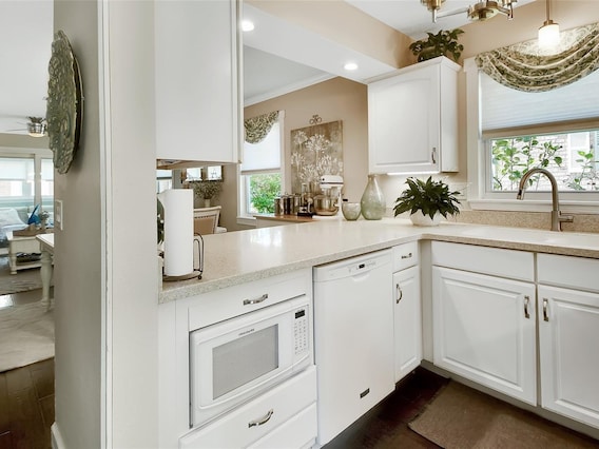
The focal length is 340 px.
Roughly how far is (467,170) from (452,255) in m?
1.00

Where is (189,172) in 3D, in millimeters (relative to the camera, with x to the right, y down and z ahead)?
(-1954, -927, 6018)

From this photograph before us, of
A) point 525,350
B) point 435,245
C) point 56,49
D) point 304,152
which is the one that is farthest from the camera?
point 304,152

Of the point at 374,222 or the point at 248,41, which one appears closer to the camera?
the point at 248,41

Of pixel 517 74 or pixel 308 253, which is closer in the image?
pixel 308 253

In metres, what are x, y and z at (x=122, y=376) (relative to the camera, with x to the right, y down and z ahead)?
(-0.48, 0.41, 0.92)

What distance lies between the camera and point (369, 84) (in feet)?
9.64

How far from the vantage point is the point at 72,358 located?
4.21ft

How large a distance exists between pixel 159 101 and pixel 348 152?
2721mm

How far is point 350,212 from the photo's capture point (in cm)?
291

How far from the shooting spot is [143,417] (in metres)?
0.95

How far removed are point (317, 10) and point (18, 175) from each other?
550 centimetres

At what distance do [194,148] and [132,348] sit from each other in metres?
0.63

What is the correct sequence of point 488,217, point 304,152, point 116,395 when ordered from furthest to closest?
point 304,152 → point 488,217 → point 116,395

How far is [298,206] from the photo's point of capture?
12.7 ft

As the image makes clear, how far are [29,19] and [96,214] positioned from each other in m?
2.47

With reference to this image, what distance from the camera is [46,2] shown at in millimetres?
2230

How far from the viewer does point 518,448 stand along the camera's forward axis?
156 centimetres

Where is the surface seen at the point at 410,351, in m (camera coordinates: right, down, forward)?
(0.68, 0.78, 2.05)

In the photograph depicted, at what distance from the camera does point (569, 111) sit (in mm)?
2188

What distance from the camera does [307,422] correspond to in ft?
4.60

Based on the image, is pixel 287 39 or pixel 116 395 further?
pixel 287 39

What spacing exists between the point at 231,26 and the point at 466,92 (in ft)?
6.99
